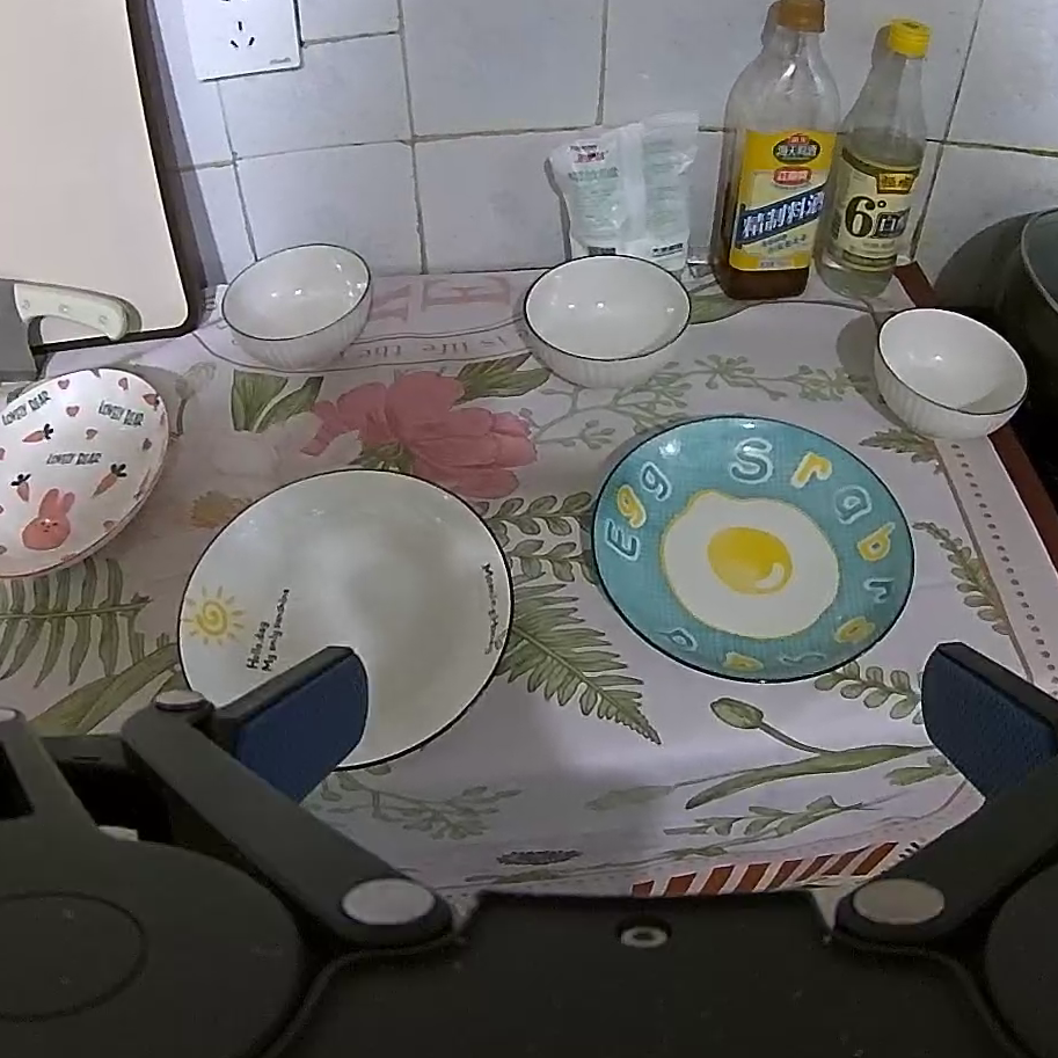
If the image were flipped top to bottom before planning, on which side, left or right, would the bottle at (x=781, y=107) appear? right
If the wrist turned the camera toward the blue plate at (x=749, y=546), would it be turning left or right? right
